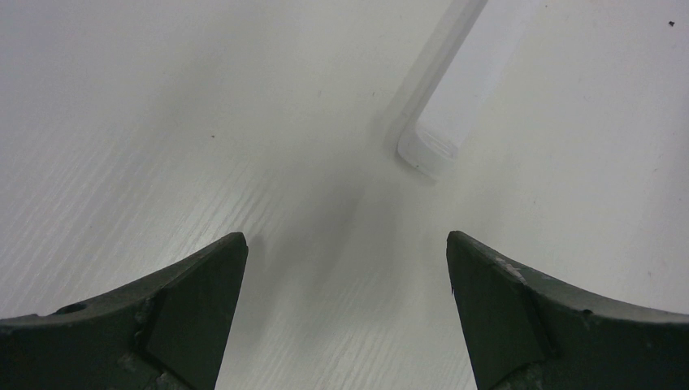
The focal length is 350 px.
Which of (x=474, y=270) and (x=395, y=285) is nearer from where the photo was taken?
(x=474, y=270)

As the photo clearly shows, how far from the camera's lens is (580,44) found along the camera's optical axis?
23.8 cm

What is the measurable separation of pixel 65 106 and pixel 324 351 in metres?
0.183

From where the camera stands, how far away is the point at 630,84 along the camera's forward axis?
9.51 inches

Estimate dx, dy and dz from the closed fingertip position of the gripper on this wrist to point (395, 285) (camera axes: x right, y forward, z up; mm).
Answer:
(27, 46, -31)

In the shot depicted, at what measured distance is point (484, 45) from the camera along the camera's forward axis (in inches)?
8.04

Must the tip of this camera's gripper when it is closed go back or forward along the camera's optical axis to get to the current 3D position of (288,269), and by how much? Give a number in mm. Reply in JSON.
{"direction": "forward", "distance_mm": 37}

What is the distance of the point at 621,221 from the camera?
227 mm

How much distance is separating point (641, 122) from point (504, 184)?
0.117 m

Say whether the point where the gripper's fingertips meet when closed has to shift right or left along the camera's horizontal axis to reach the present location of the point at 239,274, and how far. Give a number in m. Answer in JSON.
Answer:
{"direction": "left", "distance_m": 0.041}

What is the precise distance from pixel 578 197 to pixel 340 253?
0.158 metres

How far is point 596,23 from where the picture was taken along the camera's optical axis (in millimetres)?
243

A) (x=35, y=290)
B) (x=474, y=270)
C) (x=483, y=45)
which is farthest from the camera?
(x=483, y=45)

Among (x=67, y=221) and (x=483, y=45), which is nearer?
(x=67, y=221)

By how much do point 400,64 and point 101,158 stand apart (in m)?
0.171

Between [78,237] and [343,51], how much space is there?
0.560 feet

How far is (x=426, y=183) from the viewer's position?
0.675 ft

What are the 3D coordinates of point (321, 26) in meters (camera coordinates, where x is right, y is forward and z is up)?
(-0.017, 0.206, 0.100)

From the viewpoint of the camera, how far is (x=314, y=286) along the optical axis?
18.8 centimetres

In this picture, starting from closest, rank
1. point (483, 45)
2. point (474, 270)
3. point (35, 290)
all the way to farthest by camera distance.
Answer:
point (474, 270) → point (35, 290) → point (483, 45)

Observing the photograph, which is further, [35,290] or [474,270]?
[35,290]

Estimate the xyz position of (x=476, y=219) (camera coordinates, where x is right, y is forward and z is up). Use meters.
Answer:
(0.075, 0.209, -0.014)

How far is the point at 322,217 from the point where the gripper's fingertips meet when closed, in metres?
0.046

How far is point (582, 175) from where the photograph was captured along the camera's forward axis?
22.6 cm

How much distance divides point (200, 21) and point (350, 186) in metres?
0.124

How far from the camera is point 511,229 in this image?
212 mm

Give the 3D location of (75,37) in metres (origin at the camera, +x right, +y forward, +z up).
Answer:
(-0.143, 0.181, 0.082)
